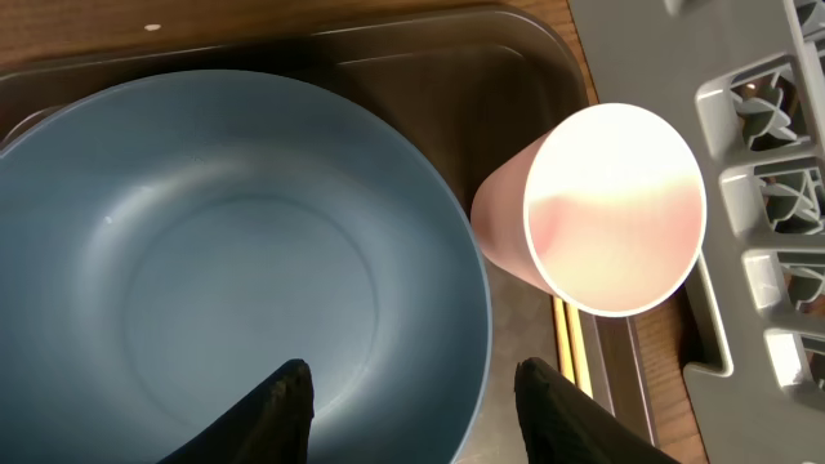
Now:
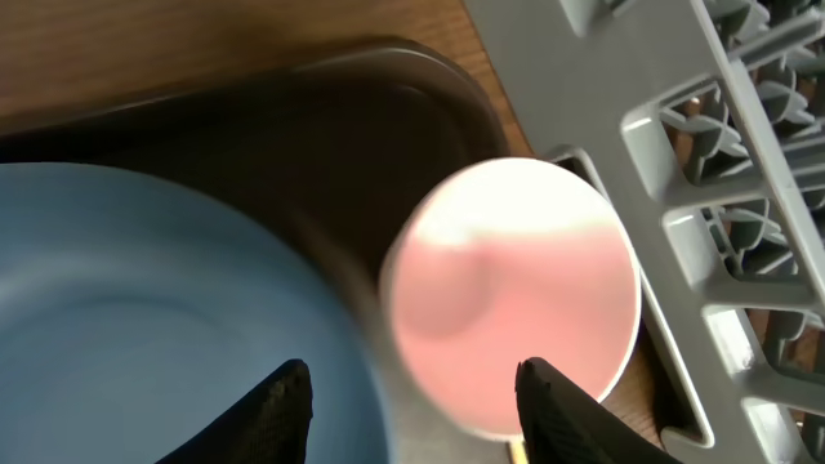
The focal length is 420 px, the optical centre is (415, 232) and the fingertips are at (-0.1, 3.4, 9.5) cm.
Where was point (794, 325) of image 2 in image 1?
[811, 291]
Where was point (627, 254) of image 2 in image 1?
[699, 204]
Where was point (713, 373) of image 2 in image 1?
[743, 309]
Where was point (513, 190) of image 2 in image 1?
[616, 133]
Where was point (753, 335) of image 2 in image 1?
[782, 278]
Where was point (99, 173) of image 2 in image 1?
[284, 83]
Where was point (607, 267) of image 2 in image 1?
[678, 214]
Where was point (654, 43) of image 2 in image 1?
[739, 23]
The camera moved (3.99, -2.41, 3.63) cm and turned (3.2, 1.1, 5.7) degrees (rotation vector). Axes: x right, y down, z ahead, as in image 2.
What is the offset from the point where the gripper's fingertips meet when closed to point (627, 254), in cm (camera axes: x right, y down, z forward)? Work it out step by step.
In image 1: (699, 204)
Lens distortion: small
Corrected for the turn = (699, 204) rotated by (-3.2, -1.1, -5.7) degrees = (683, 200)
Disparity in x = 683 - 627 = 56 px
Pixels from centre = 683 - 415 = 268 px
Depth = (focal length · move right - pixels from centre · move ahead) / disparity = (420 · 3.99 - 268 · 3.63) / 56 = (1675.8 - 972.84) / 56 = 702.96 / 56 = 12.6 cm
Right of the camera = (x - centre x) · depth / focal length = (627 - 415) · 12.6 / 420 = 6.4 cm
Down from the camera = (y - centre y) · depth / focal length = (254 - 232) · 12.6 / 420 = 0.7 cm
From the fingertips = (right, down, depth) - fingertips = (6.4, 0.7, 12.6) - (-0.1, 3.4, 9.5) = (6.5, -2.7, 3.1) cm
Would the fingertips close on that exact spot? no
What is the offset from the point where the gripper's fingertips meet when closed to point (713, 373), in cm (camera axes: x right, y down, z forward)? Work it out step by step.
In image 1: (743, 309)
Lens distortion: small
Corrected for the turn = (743, 309) rotated by (-3.2, -1.1, -5.7) degrees = (740, 300)
Disparity in y = 300 - 373 = -73 px
Pixels from centre = 300 - 232 = 68 px
Depth = (focal length · move down - pixels from centre · move ahead) / disparity = (420 · (-2.41) - 68 · 3.63) / (-73) = (-1012.2 - 246.84) / (-73) = -1259.04 / (-73) = 17.2 cm
Right of the camera ≈ 12.4 cm
Down from the camera ≈ 5.9 cm
From the fingertips = (right, down, depth) - fingertips = (12.4, 5.9, 17.2) - (-0.1, 3.4, 9.5) = (12.5, 2.5, 7.7) cm
Would the fingertips close on that exact spot? no
